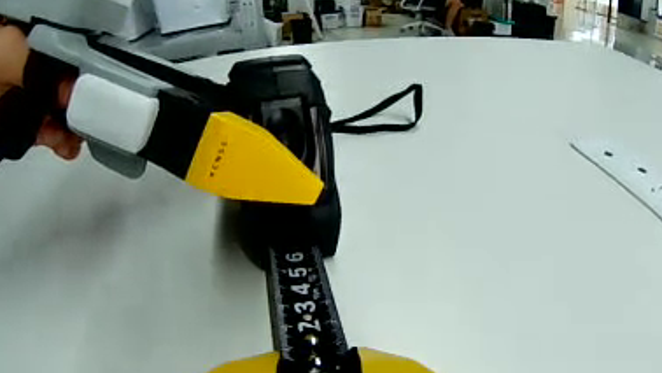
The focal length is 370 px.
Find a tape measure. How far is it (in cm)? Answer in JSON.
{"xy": [309, 338], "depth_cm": 11.7}
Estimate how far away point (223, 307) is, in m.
0.150
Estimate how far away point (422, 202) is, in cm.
20.8
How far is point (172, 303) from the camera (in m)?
0.151
